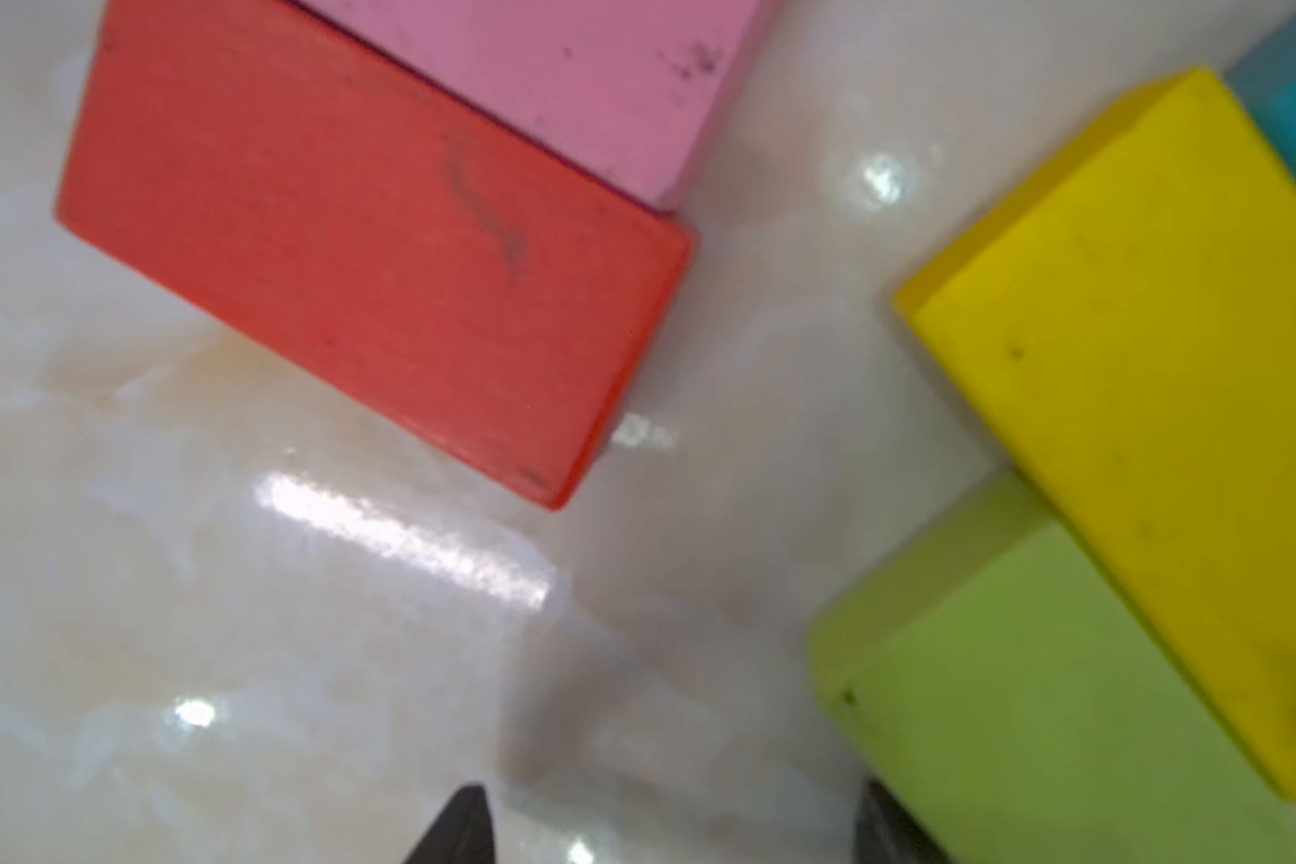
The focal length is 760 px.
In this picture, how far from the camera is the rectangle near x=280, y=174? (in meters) 0.072
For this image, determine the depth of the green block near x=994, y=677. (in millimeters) 74
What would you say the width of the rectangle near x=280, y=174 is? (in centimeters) 2.9
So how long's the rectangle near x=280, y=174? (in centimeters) 5.7
